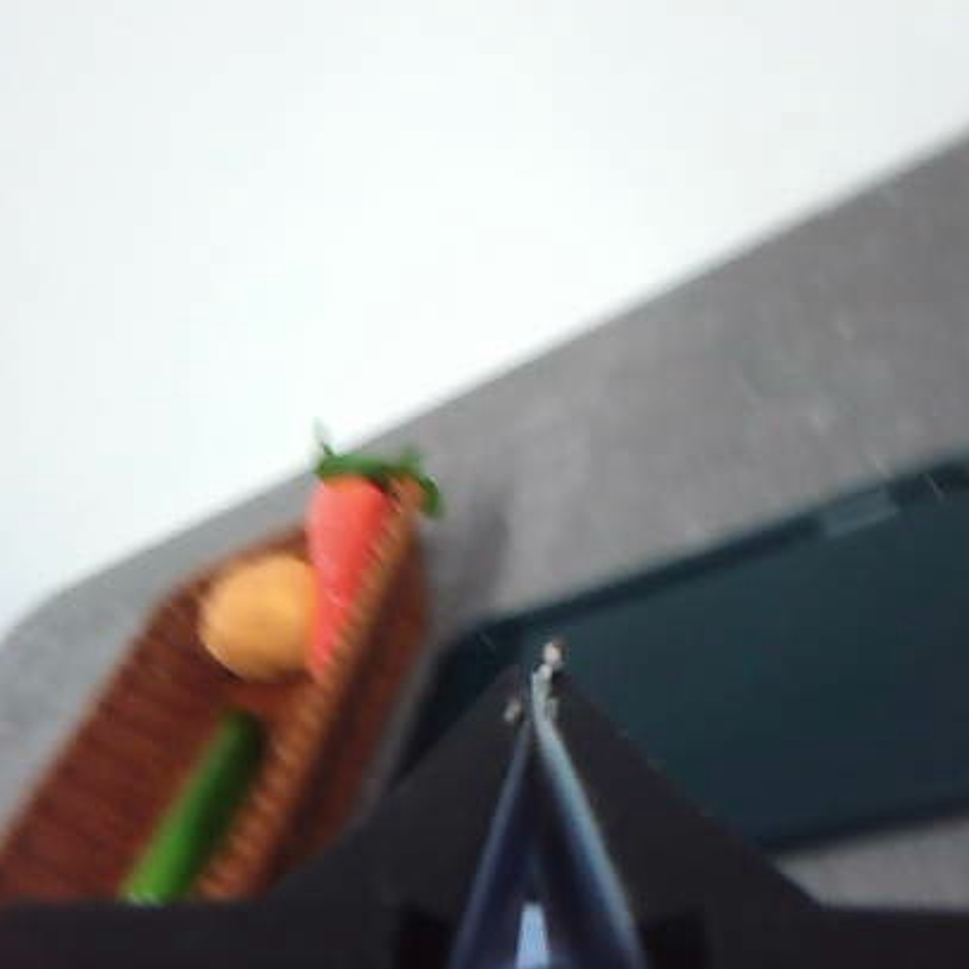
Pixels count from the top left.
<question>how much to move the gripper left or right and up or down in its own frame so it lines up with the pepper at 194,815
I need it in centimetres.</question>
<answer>Go 14.9 centimetres to the left and 23.1 centimetres down.</answer>
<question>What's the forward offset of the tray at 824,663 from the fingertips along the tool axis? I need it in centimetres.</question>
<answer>22.5 centimetres forward.</answer>
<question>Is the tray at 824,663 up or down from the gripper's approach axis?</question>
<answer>For pointing at the tray at 824,663, the required vertical shift in the end effector's frame is down.</answer>
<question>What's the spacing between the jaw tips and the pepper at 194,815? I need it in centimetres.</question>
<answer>That's about 39.5 centimetres.</answer>
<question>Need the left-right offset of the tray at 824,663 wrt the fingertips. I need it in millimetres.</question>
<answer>Just about 102 millimetres to the right.</answer>
